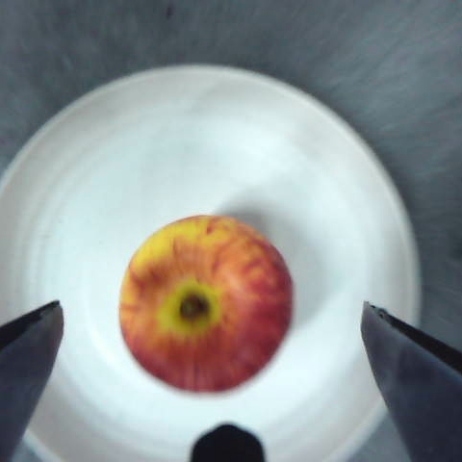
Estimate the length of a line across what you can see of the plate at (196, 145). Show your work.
Real span ≈ 17.8 cm
Edges: (194, 65), (194, 440)
Span in pixels = 440 - 65 = 375 px
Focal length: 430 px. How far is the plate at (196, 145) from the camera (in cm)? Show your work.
Depth = focal length · real span / span in pixels = 430 · 17.8 / 375 = 20.4 cm
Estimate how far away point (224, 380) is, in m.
0.15
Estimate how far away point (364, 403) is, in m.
0.20
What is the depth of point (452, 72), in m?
0.22
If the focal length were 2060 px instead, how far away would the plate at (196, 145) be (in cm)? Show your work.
Depth = focal length · real span / span in pixels = 2060 · 17.8 / 375 = 97.8 cm
